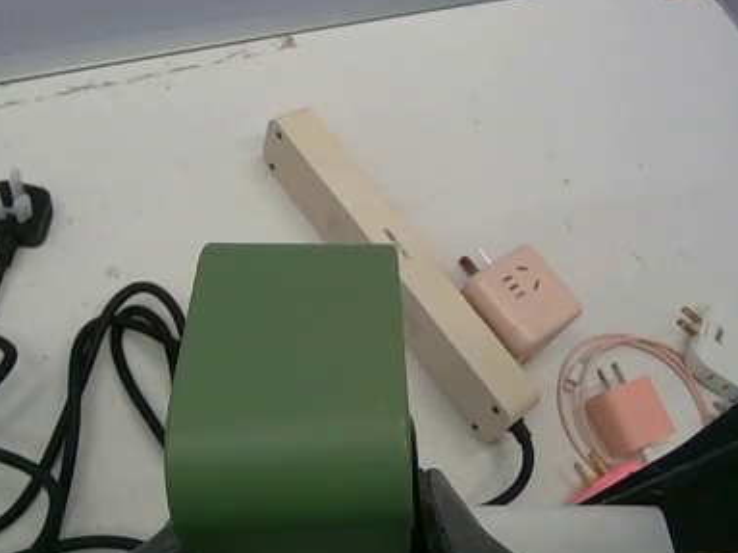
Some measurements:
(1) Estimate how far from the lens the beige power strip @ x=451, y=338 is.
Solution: It's about 44.7 cm away.
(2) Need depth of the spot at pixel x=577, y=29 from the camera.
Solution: 68.9 cm or so.
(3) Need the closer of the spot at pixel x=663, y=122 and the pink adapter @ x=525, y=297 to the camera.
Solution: The pink adapter @ x=525, y=297.
